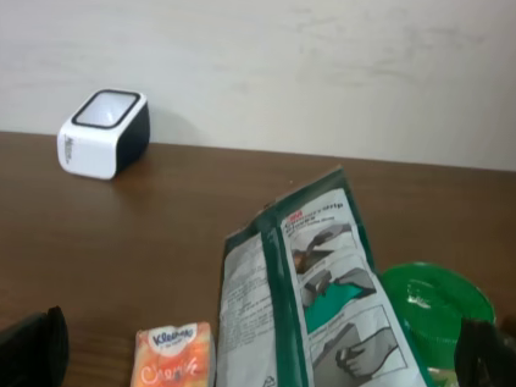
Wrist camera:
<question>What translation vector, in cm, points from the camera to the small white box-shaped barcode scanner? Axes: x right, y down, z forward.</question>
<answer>(-18.9, -7.7, 50.8)</answer>
